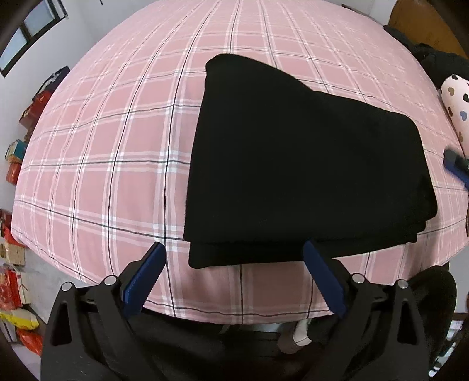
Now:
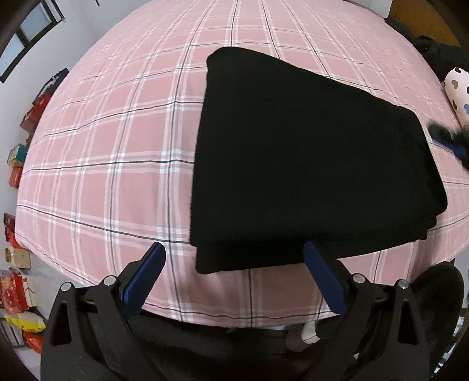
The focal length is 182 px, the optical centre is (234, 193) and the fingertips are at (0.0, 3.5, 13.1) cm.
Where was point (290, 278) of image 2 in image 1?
[281, 276]
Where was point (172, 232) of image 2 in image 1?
[168, 229]
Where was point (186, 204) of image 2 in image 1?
[182, 202]
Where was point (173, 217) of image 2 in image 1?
[169, 215]
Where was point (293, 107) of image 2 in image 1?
[286, 114]
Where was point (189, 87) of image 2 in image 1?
[188, 91]
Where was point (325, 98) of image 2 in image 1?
[318, 104]
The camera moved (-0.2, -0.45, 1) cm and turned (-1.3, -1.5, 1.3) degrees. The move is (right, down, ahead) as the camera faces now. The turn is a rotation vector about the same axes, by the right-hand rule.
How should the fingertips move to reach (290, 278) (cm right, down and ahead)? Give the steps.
In image 1: (281, 276)
Lens distortion: too large to triangulate
Depth by eye ≈ 16.9 cm
Right of the camera ≈ 5.9 cm
Down from the camera ≈ 8.9 cm
Offset = (right, down, depth) − fingertips = (5.9, 8.9, 16.9) − (0.0, 3.5, 13.1) = (5.9, 5.4, 3.8) cm
Between the fingers? no
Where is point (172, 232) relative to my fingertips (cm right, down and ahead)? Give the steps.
In image 1: (168, 229)
Lens distortion: small
With the camera's turn undone = (168, 229) rotated by (1.3, 1.5, -1.3) degrees = (174, 226)
Parallax in y = 226 − 232 = -6 px, too small to triangulate
Depth by eye ≈ 18.7 cm
Right of the camera ≈ -6.8 cm
Down from the camera ≈ 4.3 cm
Offset = (right, down, depth) − fingertips = (-6.8, 4.3, 18.7) − (0.0, 3.5, 13.1) = (-6.8, 0.8, 5.6) cm
Between the fingers? no
